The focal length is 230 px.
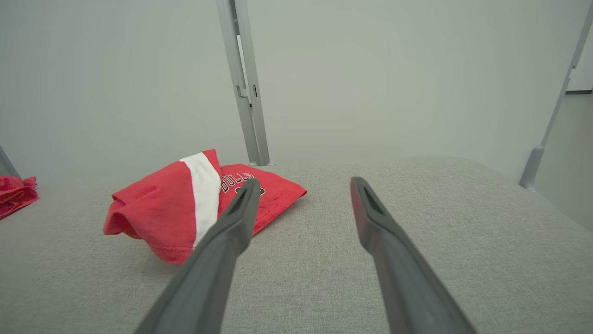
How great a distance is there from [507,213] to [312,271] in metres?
0.281

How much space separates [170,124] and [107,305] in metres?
0.660

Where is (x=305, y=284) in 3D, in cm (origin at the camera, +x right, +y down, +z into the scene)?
(0.9, 11.9, 22.8)

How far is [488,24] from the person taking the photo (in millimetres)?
604

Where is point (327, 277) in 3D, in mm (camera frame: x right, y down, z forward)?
(32, 114, 232)

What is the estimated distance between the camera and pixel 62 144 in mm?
813

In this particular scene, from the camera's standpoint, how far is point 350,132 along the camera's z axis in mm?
751

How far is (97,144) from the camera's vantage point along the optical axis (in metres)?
0.809

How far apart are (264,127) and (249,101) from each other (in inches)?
3.69

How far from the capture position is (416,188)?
14.35 inches

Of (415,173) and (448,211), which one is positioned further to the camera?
(415,173)

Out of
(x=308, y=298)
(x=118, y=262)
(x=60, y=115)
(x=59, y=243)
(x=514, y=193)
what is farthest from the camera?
(x=60, y=115)

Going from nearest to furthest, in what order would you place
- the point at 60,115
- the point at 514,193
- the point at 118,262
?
the point at 118,262, the point at 514,193, the point at 60,115

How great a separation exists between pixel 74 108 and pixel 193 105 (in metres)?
0.428

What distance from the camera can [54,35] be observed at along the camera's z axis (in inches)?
25.65

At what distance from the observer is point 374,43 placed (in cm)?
63.5

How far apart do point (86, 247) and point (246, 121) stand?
543mm

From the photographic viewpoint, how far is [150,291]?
233 millimetres

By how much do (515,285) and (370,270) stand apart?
137mm

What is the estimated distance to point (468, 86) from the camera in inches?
26.66

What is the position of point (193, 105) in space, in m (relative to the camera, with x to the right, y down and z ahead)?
(-0.334, -0.196, 0.739)

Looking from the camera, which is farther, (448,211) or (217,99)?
(217,99)

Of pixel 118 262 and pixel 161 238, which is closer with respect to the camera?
pixel 161 238
